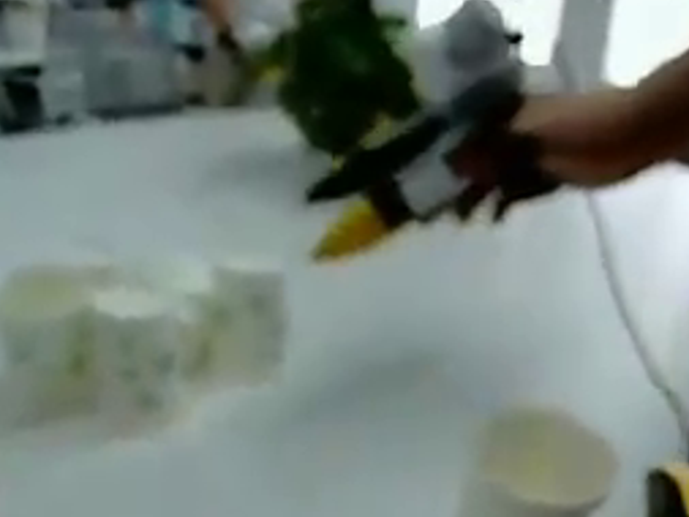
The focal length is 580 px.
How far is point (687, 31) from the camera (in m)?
4.040
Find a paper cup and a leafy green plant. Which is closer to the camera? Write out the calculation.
Paper cup: pixel (546, 469), depth ≈ 23.4 cm
Leafy green plant: pixel (344, 80), depth ≈ 79.7 cm
Comparison: 23.4 < 79.7
Closer: paper cup
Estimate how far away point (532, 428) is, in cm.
25.6
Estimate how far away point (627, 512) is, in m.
0.304
